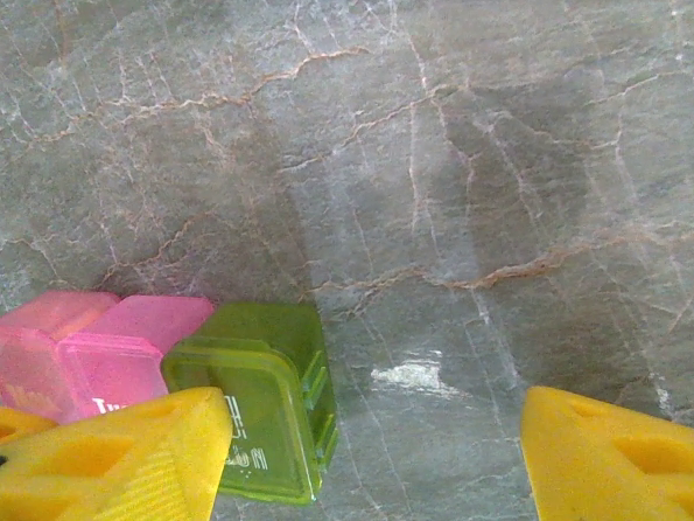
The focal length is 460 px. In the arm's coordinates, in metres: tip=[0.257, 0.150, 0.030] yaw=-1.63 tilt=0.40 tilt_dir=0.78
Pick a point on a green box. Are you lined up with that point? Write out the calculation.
Green box: pixel (256, 351)
Where the gripper would land: (396, 371)
Error right in the picture ≈ -0.024 m
Error up in the picture ≈ 0.012 m
Picture right, in the arm's axes = (cos(yaw), sin(yaw)) = (cos(-1.63), sin(-1.63)) = (-0.059, -0.998)
Picture up, in the arm's axes = (-sin(yaw), cos(yaw)) = (0.998, -0.059)
Move = error right · picture right + error up · picture up = -0.024 · (-0.059, -0.998) + 0.012 · (0.998, -0.059) = (0.013, 0.023) m
Goal = tip + move = (0.257, 0.150) + (0.013, 0.023) = (0.270, 0.173) m
Length of the move = √(0.013² + 0.023²) = 0.026 m
Lined up (within 0.02 m)? 0.026 ≥ 0.02, so no
